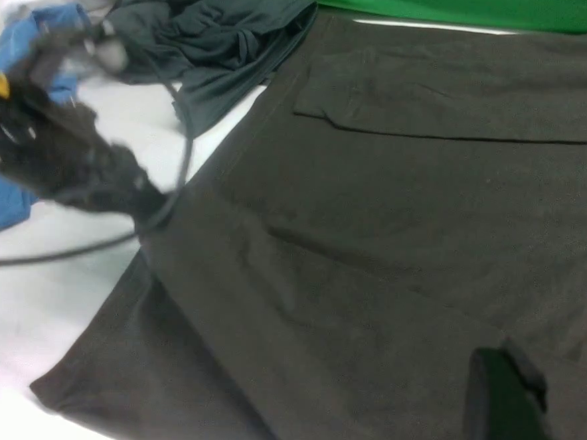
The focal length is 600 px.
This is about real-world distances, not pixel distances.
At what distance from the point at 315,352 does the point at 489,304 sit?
125mm

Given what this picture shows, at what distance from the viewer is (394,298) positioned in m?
0.42

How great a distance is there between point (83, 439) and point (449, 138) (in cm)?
36.6

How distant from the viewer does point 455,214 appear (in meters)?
0.46

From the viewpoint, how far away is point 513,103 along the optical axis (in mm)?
518

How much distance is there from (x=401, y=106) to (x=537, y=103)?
116 mm

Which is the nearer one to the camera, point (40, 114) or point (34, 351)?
point (40, 114)

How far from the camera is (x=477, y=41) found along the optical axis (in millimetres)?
572

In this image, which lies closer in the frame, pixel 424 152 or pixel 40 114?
pixel 40 114

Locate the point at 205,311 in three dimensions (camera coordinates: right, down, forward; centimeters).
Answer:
(-6.5, 6.8, 44.6)

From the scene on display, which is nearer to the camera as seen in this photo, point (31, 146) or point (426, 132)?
point (31, 146)

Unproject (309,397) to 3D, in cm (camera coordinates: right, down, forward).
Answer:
(1.0, 11.7, 39.6)

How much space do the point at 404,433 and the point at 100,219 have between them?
32.3cm

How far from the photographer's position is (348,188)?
502 mm

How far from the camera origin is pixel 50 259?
528mm

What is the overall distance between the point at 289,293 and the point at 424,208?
5.02 inches

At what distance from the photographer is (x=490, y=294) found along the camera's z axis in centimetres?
41.6

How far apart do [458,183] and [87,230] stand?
321 mm

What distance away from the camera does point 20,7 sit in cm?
72.9

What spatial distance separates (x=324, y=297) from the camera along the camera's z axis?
43.8 centimetres

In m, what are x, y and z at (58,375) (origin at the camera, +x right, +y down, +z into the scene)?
(-0.174, 0.116, 0.455)
